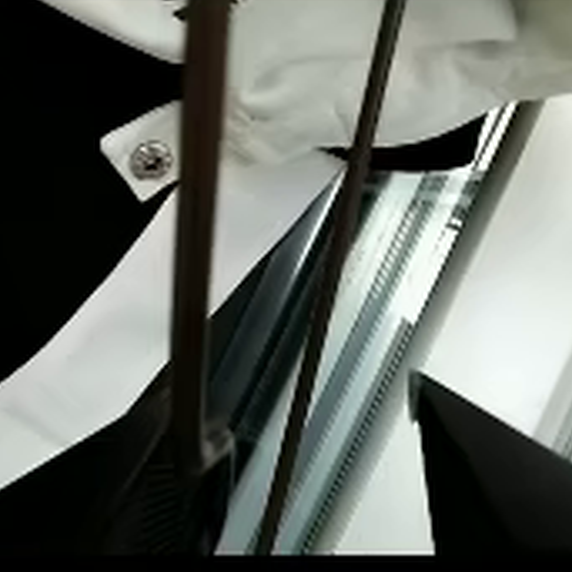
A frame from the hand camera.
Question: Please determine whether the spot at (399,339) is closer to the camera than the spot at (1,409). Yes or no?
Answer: no

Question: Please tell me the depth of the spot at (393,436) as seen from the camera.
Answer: approx. 31.0 cm

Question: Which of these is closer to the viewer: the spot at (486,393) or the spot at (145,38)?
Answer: the spot at (145,38)

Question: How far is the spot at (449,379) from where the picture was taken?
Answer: approx. 31.3 cm

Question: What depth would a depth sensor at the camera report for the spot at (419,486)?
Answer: approx. 31.7 cm

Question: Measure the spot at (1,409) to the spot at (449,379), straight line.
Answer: approx. 16.5 cm

